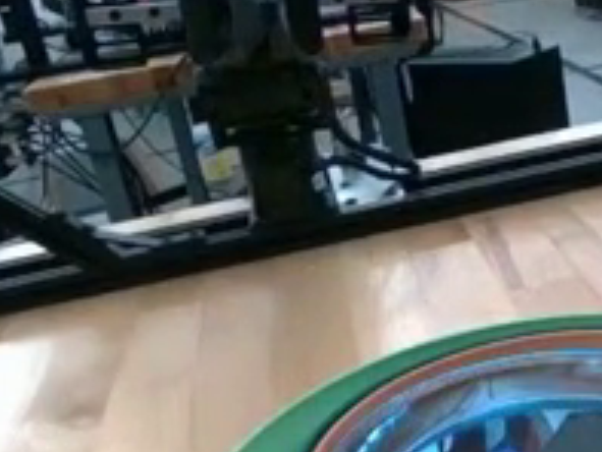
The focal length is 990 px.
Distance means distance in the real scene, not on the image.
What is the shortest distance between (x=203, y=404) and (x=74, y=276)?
0.835 ft

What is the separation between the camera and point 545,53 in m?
2.759

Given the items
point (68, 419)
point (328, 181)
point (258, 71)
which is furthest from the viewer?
point (328, 181)

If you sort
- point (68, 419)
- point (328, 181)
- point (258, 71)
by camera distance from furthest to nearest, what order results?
point (328, 181) → point (258, 71) → point (68, 419)

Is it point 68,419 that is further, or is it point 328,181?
point 328,181

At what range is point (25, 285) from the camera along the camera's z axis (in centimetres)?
76.4

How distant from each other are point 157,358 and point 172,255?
0.153 m

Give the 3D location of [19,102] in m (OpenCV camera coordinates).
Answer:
(-0.538, -0.239, 2.140)

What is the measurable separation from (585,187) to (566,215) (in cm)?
5.9

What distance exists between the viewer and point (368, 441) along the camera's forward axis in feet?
1.249

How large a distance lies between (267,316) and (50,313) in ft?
0.608

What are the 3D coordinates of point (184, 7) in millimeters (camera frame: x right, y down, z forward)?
(-59, -118, 578)

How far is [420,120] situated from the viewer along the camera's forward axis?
276.1cm

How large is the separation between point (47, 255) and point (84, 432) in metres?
0.283

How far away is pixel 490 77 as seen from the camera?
275.3 cm

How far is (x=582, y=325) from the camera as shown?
42.5cm

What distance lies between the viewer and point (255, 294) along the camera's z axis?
691 mm

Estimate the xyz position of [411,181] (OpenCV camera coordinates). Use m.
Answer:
(0.088, -0.035, 0.785)

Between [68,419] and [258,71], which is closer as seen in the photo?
[68,419]

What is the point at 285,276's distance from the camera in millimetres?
711

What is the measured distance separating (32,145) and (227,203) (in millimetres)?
1409

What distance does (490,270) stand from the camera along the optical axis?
0.627 metres
